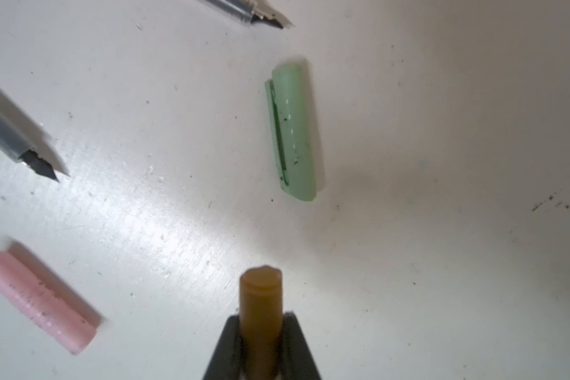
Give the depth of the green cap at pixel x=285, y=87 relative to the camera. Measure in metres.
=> 0.122 metres
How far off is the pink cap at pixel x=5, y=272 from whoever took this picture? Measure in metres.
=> 0.125 metres
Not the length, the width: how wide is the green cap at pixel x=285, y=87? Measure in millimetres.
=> 16 millimetres
